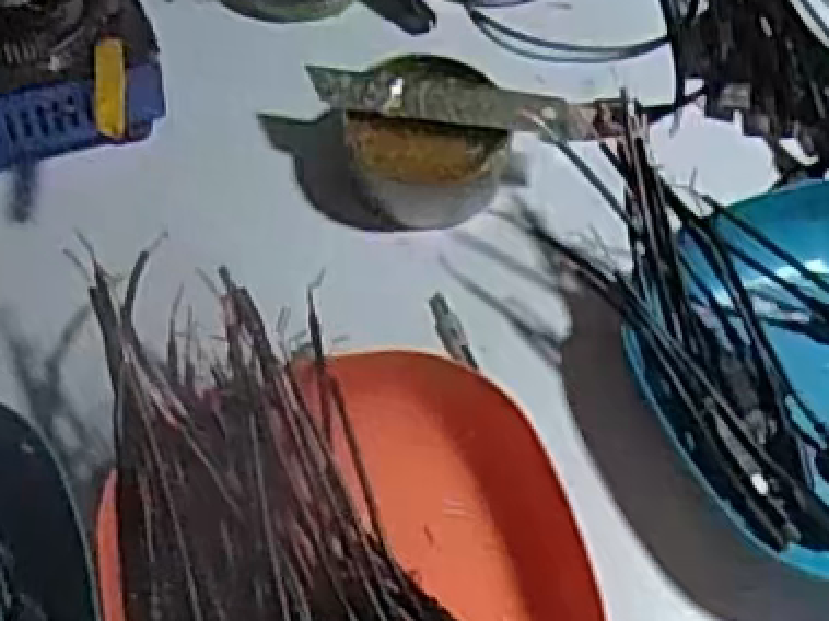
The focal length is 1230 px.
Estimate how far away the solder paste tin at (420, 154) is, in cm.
46.1
